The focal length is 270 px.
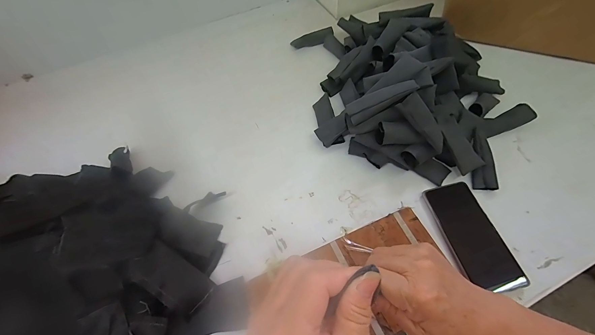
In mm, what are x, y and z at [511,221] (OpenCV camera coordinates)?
(326, 82, 405)

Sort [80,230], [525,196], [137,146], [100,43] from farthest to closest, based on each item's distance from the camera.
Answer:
1. [100,43]
2. [137,146]
3. [525,196]
4. [80,230]

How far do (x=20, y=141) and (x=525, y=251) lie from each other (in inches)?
40.97

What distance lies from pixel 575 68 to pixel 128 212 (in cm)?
89.3

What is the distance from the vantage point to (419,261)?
0.704 feet

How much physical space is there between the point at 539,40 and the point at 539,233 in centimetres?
50.1

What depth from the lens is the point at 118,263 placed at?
345 millimetres

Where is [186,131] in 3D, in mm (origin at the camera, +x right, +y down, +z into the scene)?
(-234, -75, 563)

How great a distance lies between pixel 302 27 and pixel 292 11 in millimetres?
88

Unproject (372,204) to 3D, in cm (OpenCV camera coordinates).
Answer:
(12.2, 6.1, 43.6)

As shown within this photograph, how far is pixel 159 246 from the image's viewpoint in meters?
0.374

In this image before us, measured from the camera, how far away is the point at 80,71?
74.2 centimetres

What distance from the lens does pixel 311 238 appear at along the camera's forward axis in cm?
41.5

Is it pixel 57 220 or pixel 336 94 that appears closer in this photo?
pixel 57 220

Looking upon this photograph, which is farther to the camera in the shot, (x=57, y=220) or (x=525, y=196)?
(x=525, y=196)

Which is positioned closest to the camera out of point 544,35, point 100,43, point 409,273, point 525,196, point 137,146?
point 409,273

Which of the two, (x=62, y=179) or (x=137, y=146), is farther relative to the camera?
(x=137, y=146)

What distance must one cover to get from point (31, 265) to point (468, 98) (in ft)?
2.621

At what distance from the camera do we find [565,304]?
3.356ft

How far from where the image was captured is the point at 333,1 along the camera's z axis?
2.271 feet

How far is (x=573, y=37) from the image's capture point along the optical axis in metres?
0.576

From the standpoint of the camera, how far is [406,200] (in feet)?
1.445

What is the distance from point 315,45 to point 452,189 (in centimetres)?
44.6
